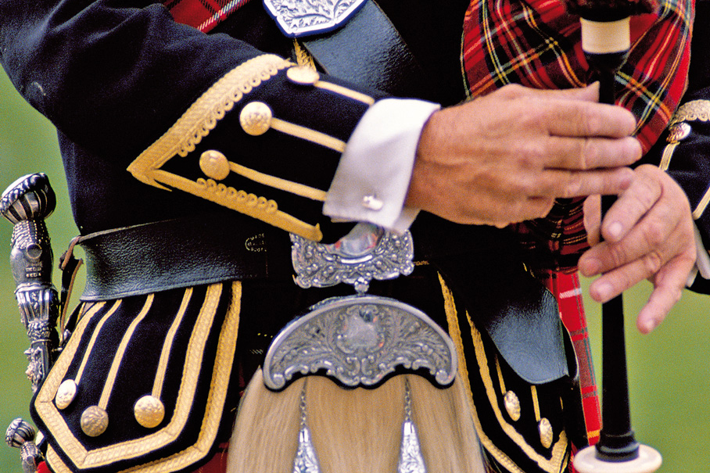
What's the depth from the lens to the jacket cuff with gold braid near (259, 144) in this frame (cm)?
about 144.1 cm
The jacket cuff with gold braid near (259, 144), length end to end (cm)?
about 20.1 cm
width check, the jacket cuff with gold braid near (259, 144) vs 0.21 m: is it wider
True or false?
false
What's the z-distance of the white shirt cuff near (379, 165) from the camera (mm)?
about 1430 mm
